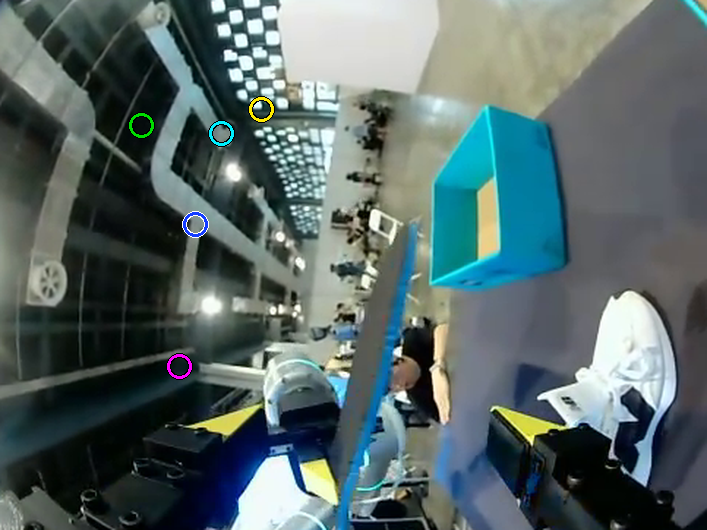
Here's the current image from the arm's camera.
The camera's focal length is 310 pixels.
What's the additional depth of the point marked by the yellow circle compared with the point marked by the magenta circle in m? about 1.15m
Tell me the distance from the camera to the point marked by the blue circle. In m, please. about 5.83m
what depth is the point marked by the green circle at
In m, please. about 3.74m
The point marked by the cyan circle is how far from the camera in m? about 6.20m
